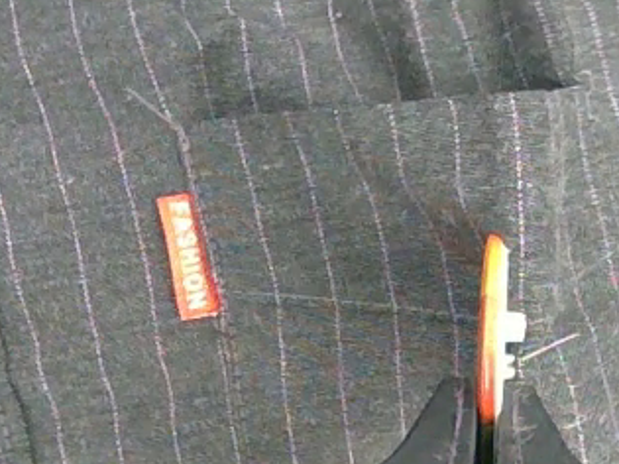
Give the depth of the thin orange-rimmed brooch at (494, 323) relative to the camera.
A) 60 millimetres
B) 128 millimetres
B) 128 millimetres
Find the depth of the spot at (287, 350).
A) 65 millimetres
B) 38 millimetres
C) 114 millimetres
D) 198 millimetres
D) 198 millimetres
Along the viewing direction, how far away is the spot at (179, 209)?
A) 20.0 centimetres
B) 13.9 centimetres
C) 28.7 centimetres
A) 20.0 centimetres
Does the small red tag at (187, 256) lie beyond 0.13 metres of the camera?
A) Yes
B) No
A) Yes
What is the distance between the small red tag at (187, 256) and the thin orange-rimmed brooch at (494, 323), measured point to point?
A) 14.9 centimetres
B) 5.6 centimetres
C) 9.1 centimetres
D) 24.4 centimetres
C) 9.1 centimetres
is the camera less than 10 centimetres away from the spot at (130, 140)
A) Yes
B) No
B) No
